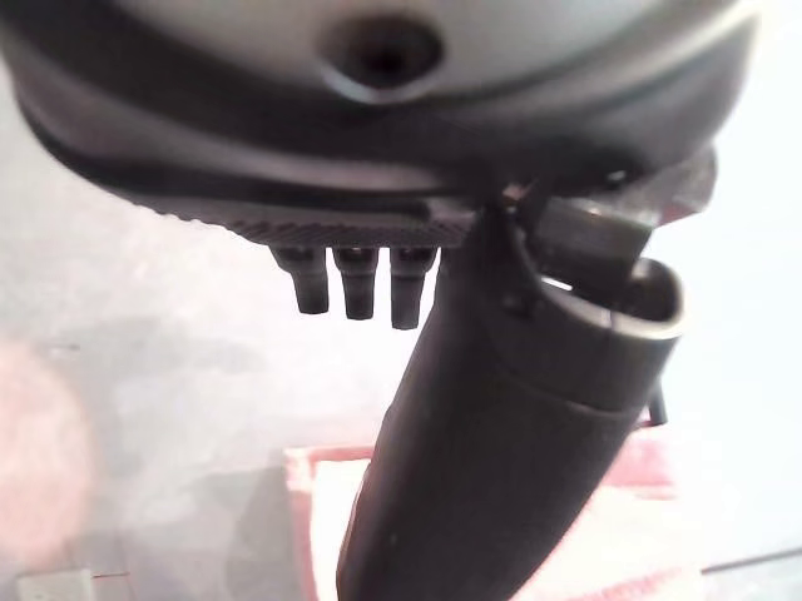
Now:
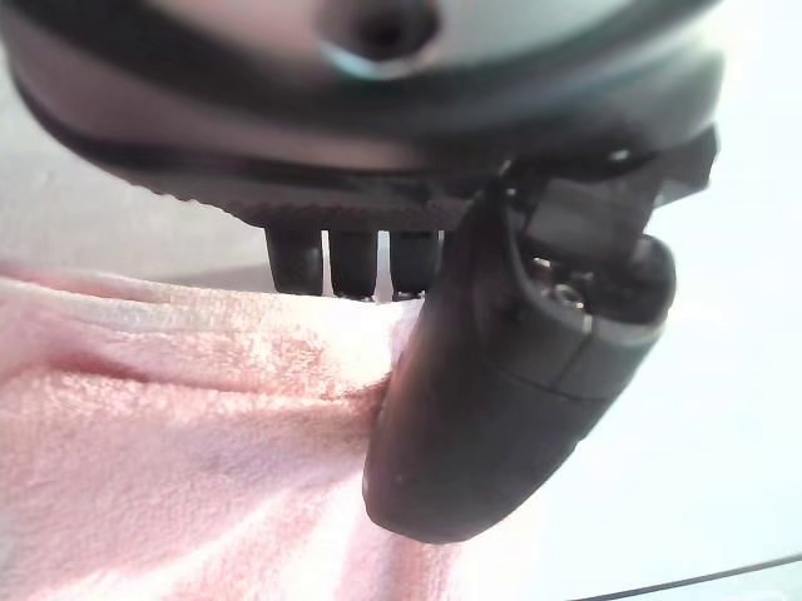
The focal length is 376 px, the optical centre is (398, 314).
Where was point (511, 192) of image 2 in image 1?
on the gripper
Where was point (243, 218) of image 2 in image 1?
moved
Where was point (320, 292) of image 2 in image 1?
moved
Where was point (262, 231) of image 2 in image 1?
moved
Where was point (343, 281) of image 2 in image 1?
on the gripper
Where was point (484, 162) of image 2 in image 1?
on the gripper
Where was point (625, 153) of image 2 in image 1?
on the gripper
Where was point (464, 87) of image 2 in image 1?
on the gripper
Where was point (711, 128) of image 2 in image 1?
on the gripper
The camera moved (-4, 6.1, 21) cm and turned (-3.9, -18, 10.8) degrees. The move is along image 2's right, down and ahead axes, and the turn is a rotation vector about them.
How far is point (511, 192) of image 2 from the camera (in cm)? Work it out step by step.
Match in image 1: it moves with the camera, so can't triangulate
Depth ~ 7.2 cm
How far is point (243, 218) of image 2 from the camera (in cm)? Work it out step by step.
Match in image 1: it moved, so can't triangulate
Depth ~ 5.8 cm
